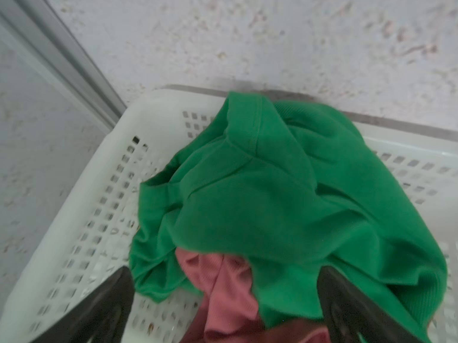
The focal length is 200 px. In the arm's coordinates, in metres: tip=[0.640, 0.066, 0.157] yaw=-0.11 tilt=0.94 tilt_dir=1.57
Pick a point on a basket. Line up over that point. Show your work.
Basket: at (89, 204)
Spot straight below the gripper: (238, 276)
Offset right in the picture ~ -0.124 m
Offset up in the picture ~ 0.053 m
Picture right, in the arm's axes = (cos(yaw), sin(yaw)) = (cos(-0.11), sin(-0.11)) = (0.994, -0.110)
Picture up, in the arm's axes = (-sin(yaw), cos(yaw)) = (0.110, 0.994)
Move = offset right * picture right + offset up * picture up = -0.124 * (0.994, -0.110) + 0.053 * (0.110, 0.994) = (-0.117, 0.066) m
New position = tip + move = (0.640, 0.066) + (-0.117, 0.066) = (0.523, 0.132) m
Distance to move = sqrt((-0.117)**2 + 0.066**2) = 0.134 m
Already lined up (within 0.02 m)? 0.134 >= 0.02, so no
